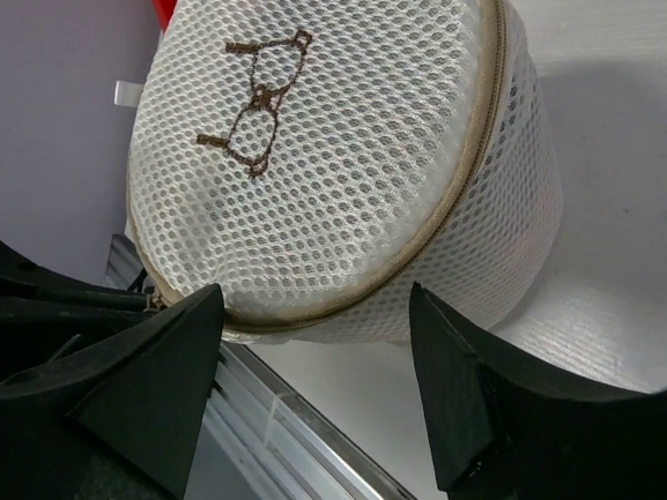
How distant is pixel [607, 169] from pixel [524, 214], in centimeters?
7.1 cm
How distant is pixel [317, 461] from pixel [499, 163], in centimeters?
28.4 cm
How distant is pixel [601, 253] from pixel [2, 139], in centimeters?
72.0 cm
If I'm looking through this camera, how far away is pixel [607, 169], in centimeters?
21.1 cm
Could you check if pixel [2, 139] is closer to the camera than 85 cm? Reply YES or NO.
YES
